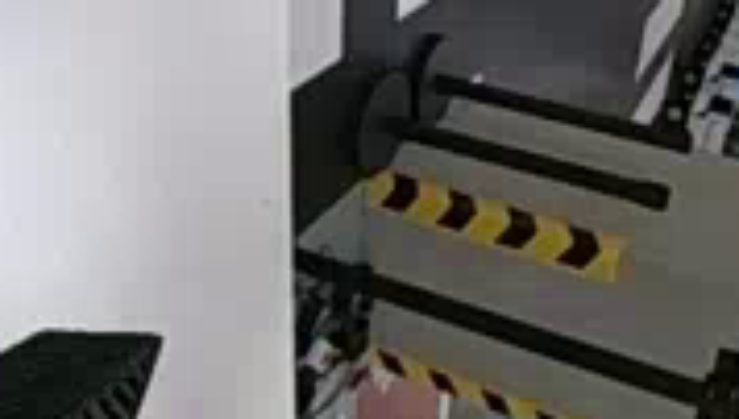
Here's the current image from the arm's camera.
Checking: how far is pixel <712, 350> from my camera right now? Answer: 252 centimeters or so.
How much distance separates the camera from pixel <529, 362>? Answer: Around 283 centimeters.
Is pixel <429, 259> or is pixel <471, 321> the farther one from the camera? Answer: Pixel <429, 259> is more distant.
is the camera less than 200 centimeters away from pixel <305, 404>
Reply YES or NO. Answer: NO
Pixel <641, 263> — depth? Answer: Depth: 255 centimeters.
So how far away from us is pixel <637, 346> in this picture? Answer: 263 centimeters.
